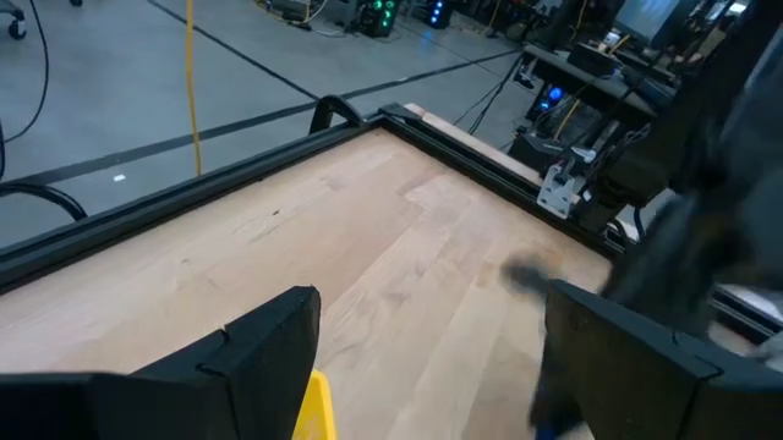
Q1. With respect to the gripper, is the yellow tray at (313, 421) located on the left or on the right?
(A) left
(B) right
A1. (A) left

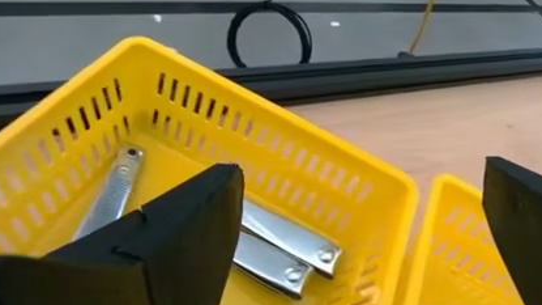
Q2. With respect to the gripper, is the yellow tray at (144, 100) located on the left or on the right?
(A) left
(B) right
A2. (A) left

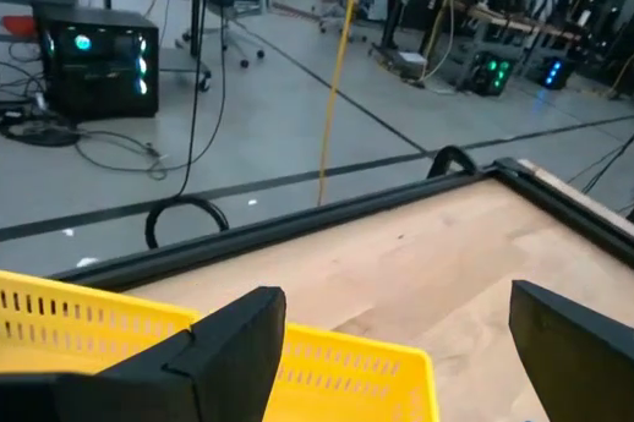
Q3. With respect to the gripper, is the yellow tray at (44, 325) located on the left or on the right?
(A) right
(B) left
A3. (B) left

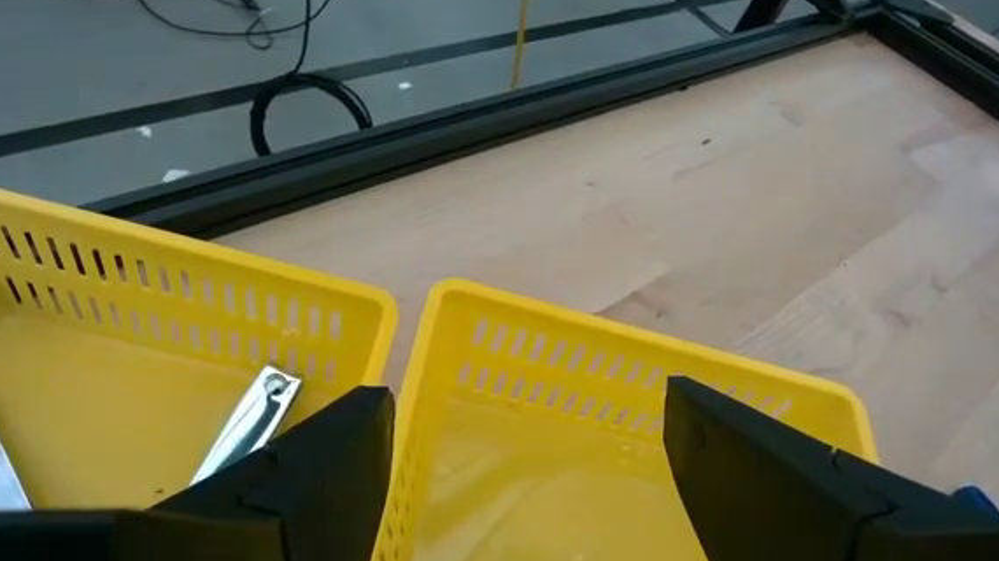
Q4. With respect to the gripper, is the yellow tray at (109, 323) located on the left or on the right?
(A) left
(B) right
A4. (A) left

